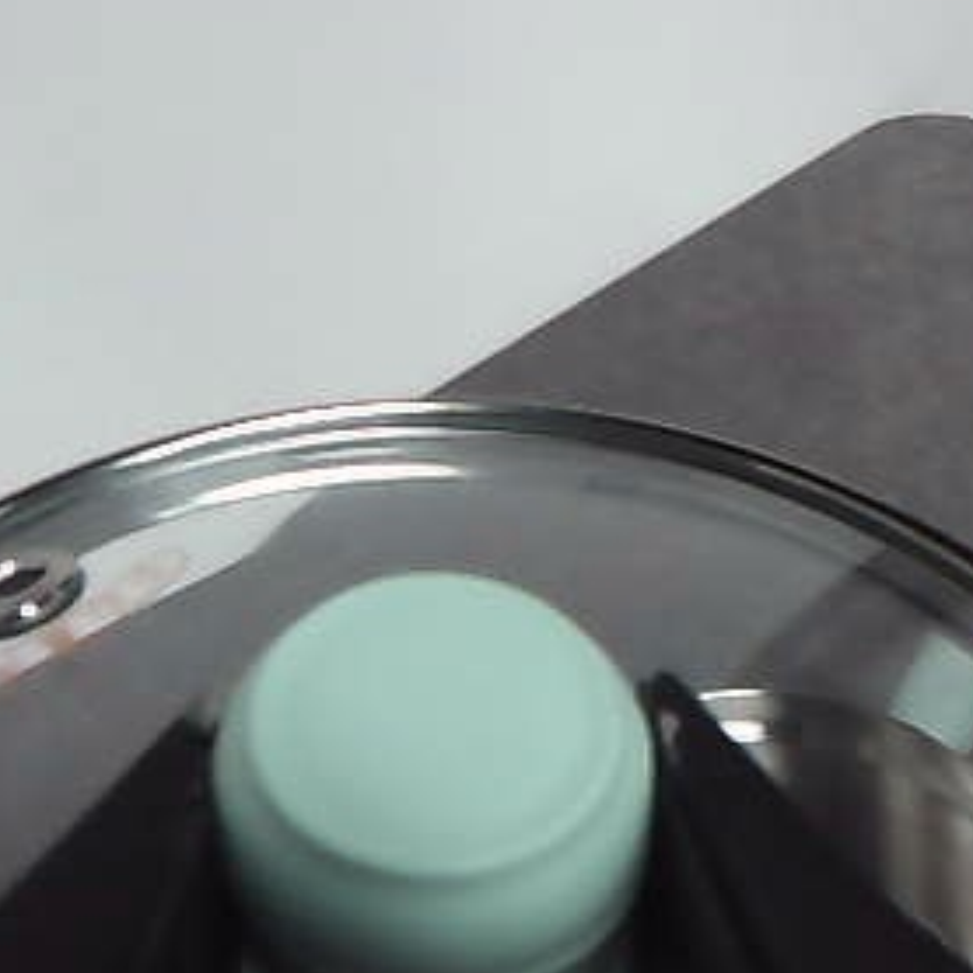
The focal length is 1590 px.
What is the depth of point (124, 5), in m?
0.661
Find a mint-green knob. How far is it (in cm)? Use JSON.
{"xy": [428, 750], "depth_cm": 10.4}
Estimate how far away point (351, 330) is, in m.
0.824
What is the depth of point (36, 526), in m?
0.175
